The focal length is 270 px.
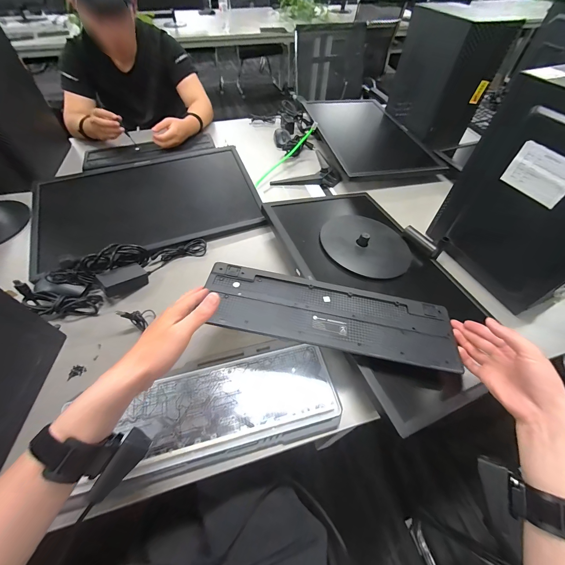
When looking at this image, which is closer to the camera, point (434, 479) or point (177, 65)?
point (434, 479)

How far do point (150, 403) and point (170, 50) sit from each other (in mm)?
1251

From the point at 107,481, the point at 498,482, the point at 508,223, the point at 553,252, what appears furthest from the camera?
the point at 508,223

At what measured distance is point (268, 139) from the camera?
112.8cm

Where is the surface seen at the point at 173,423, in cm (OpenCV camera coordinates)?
(-16.8, 21.9, 41.0)

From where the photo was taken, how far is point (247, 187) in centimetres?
76.9

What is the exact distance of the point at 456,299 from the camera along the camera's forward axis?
54.5 centimetres

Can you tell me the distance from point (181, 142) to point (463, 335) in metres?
1.009

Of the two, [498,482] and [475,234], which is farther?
[475,234]

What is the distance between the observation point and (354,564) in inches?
34.47

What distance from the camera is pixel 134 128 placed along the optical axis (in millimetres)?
1172

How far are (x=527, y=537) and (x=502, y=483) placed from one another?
0.050 metres

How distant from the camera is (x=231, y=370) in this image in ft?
1.507

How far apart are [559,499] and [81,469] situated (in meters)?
0.490

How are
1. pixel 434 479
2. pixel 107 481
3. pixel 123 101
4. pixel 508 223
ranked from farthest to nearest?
pixel 123 101 > pixel 434 479 > pixel 508 223 > pixel 107 481

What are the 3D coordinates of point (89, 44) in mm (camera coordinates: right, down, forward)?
(-694, -856, 956)

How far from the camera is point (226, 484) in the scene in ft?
1.639

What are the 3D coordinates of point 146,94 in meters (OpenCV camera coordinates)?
(-0.564, -0.777, 1.098)

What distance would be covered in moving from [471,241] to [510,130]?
0.211 meters

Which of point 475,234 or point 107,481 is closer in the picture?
point 107,481

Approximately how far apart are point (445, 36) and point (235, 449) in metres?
1.218

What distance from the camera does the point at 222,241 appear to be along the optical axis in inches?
26.46

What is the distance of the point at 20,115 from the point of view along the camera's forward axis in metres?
0.680
